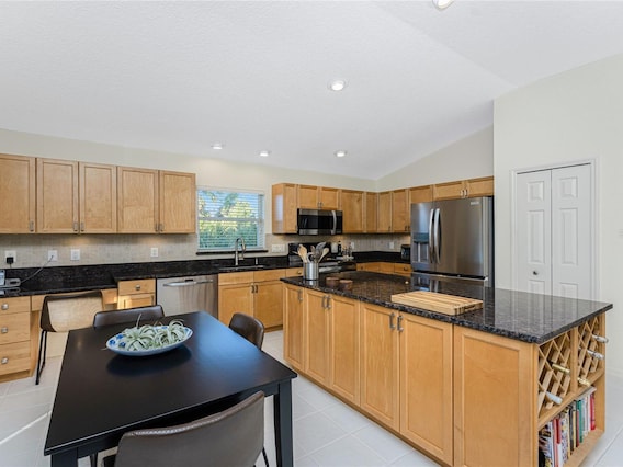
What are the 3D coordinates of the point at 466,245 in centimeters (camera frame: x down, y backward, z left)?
(14, -395, -185)

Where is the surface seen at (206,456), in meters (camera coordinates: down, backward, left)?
(0.69, -1.00, 0.32)

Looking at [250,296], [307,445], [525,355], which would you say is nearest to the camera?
[525,355]

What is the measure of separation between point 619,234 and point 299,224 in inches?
139

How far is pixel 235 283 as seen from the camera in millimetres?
4128

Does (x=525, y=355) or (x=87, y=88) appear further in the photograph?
(x=87, y=88)

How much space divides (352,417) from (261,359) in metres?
1.19

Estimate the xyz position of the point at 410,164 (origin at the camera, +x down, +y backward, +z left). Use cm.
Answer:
(-118, -568, -171)

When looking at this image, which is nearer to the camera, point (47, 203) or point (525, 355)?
point (525, 355)

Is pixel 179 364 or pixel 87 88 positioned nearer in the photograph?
pixel 179 364

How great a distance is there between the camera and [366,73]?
3.10 m

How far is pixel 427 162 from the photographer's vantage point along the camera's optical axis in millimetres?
5421

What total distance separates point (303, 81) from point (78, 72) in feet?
6.16

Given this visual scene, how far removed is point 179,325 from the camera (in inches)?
72.9

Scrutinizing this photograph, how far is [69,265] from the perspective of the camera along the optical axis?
3565mm

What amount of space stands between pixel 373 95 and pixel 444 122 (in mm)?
1328

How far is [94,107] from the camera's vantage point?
10.2 feet

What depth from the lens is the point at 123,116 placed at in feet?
10.8

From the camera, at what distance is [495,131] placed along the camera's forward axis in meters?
3.76

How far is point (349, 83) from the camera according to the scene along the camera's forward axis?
324cm

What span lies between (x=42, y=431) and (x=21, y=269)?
6.30ft

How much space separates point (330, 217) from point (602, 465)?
3936mm

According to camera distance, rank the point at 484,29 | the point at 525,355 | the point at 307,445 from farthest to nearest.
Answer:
the point at 484,29
the point at 307,445
the point at 525,355
